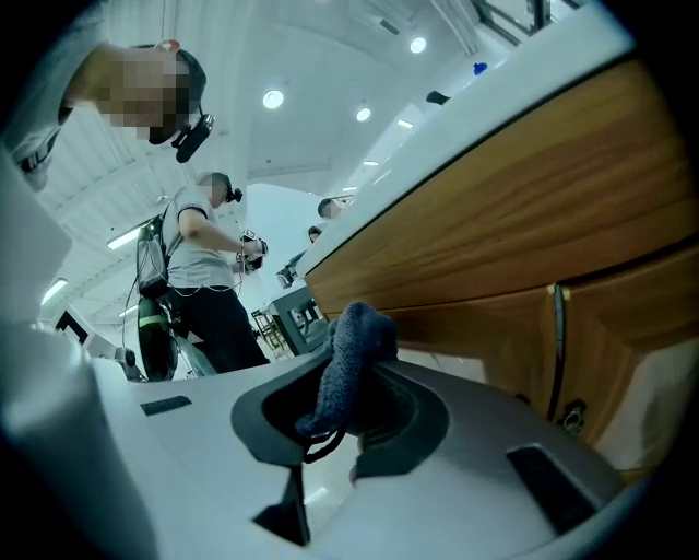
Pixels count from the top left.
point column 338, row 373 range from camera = 3 inches
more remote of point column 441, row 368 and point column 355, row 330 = Point column 441, row 368
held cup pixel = Held cup not visible
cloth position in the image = column 347, row 356
